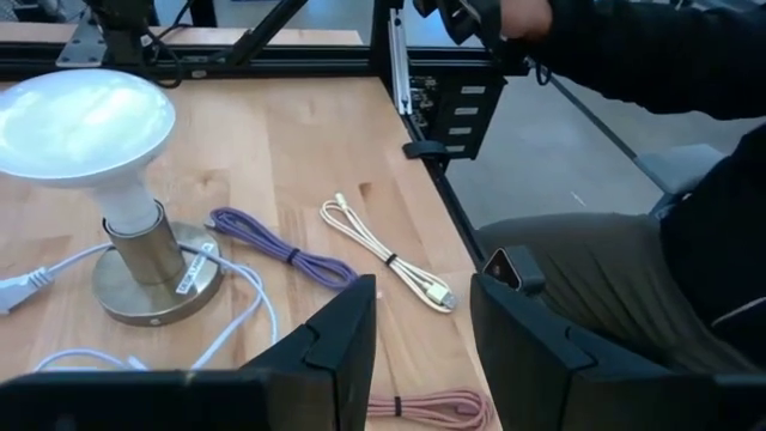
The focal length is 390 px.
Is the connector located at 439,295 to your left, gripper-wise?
no
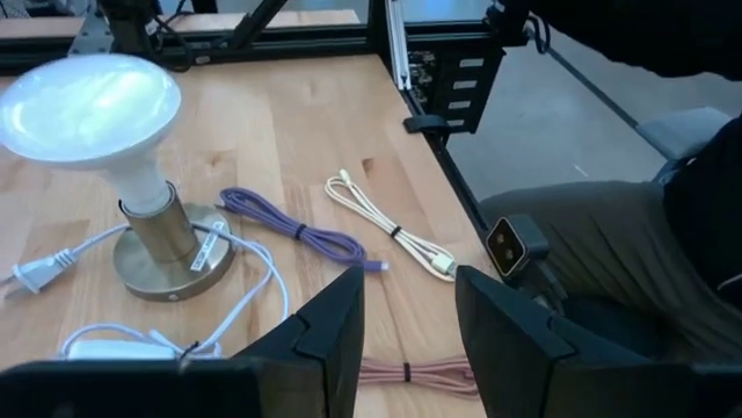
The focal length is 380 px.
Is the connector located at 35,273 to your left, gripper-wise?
yes
